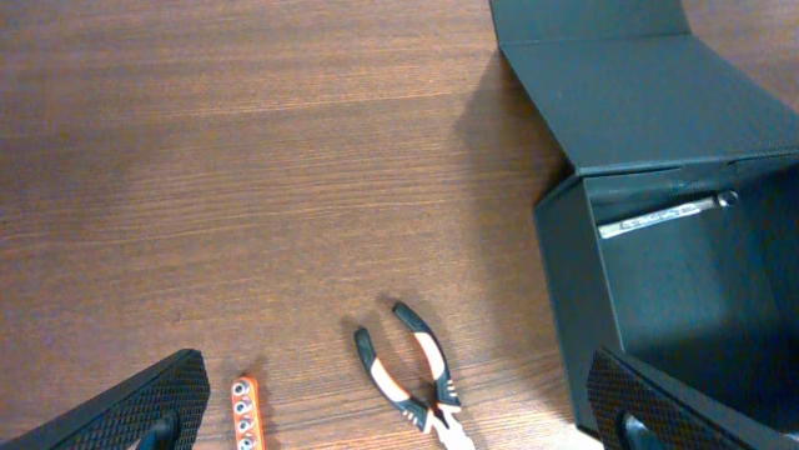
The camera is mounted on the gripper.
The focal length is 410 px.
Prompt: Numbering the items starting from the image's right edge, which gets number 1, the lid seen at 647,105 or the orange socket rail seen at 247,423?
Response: The lid

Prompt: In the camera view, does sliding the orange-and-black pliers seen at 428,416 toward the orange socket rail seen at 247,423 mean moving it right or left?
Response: Left

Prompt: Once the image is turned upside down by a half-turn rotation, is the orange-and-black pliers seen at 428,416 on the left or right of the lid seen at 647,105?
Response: Right

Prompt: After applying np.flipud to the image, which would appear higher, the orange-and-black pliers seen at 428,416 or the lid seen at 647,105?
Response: The orange-and-black pliers

